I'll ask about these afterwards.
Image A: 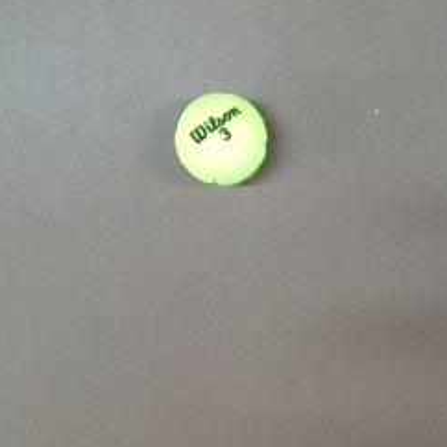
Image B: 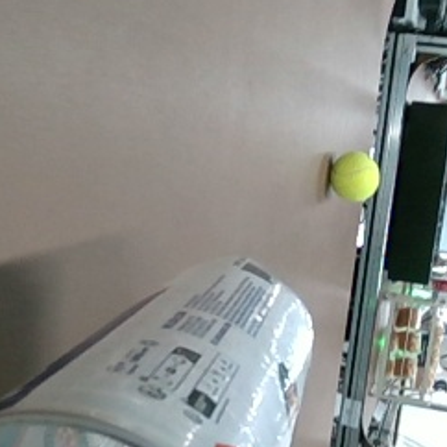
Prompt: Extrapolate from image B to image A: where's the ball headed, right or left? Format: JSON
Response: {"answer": "left"}

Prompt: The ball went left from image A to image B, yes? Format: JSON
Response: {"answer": "no"}

